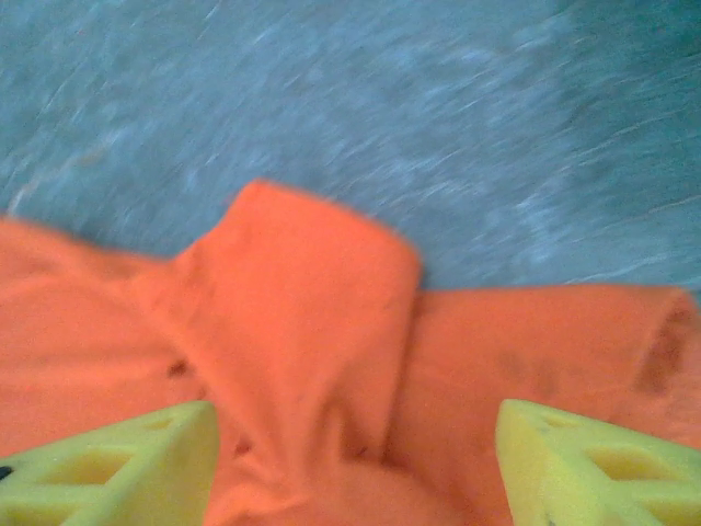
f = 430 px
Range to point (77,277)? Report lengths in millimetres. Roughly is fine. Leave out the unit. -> 223
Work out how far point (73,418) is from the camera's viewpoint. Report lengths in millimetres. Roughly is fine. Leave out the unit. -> 225
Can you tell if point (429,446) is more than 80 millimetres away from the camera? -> Yes
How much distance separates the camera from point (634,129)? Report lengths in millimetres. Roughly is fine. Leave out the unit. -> 178
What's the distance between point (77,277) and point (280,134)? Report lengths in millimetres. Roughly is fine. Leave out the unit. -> 131
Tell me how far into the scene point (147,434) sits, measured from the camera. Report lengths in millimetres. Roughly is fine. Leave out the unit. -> 75
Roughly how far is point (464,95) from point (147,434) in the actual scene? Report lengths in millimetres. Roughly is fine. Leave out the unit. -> 186
